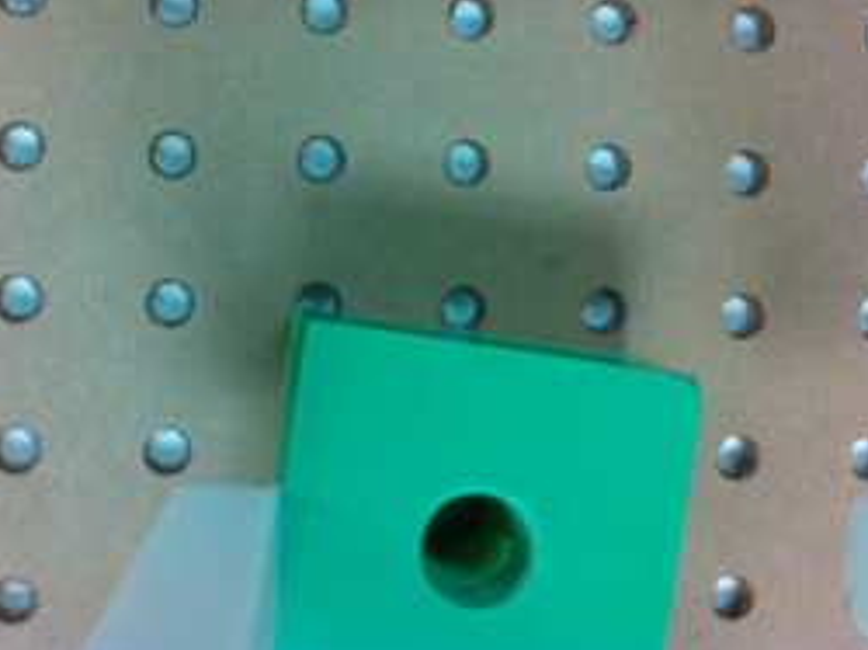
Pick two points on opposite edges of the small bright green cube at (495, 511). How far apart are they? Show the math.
Real span ~ 6.0 cm
Endpoints: (282, 486), (678, 533)
Apparent span = sqrt((678 - 282)**2 + (533 - 486)**2) = 399 px
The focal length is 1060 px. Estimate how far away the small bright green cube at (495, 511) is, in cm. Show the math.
Depth = focal length * real span / apparent span = 1060 * 6.0 / 399 = 15.9 cm
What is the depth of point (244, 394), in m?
0.18
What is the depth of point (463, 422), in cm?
15.5
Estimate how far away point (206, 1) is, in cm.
18.0
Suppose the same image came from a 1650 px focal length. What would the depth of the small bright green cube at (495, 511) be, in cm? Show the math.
Depth = focal length * real span / apparent span = 1650 * 6.0 / 399 = 24.8 cm
